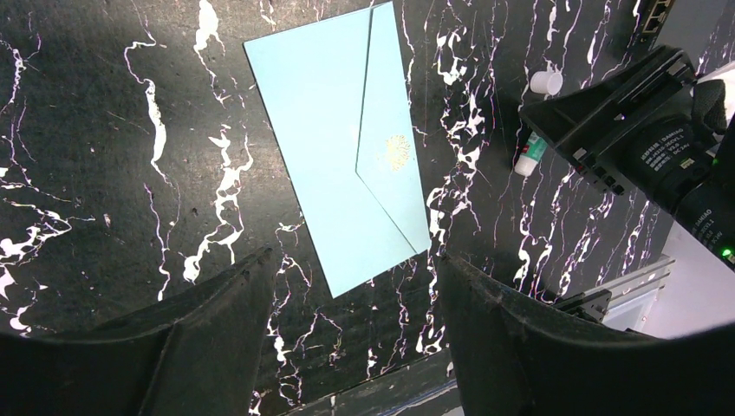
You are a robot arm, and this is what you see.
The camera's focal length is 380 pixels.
Need depth of the glue stick at (530,154) from the camera. Give it in inches.
14.8 in
Which is nearer to us in this shot, the small gold seal at (397,151) or pixel (47,143)?
pixel (47,143)
What distance is the envelope at (347,156) from the camera at? Give it in inches.
11.5 in
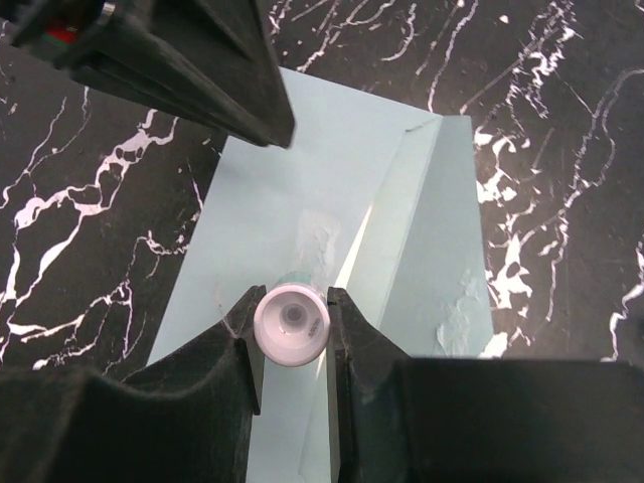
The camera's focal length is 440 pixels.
Need depth of the white tube at (292,324) from the camera. Give it in inches.
4.6 in
Which is nearer to us in this shot, pixel (244,317) or pixel (511,245)?
pixel (244,317)
What distance is pixel (494,152) from the camera at? Give it in inches.
9.5 in
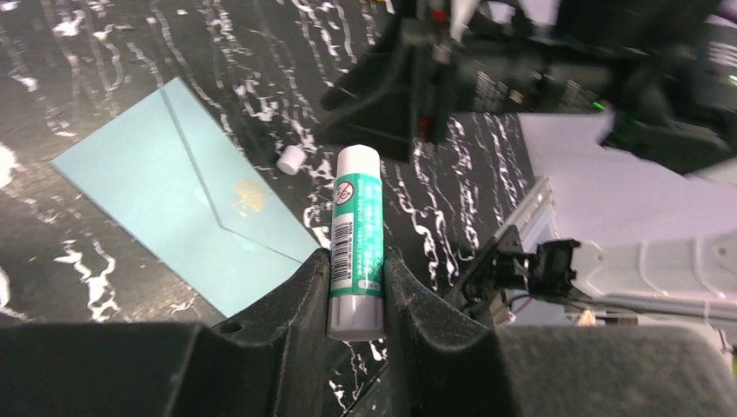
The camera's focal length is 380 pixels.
Need depth of the green-and-white glue stick at (355,230) from the camera. Give it in inches.
5.2 in
Which is nearer to us in this shot, the gold seal at (248,198) or the envelope at (164,186)?
the envelope
What distance is pixel (423,91) from the camera at? Give it in inches.
9.1 in
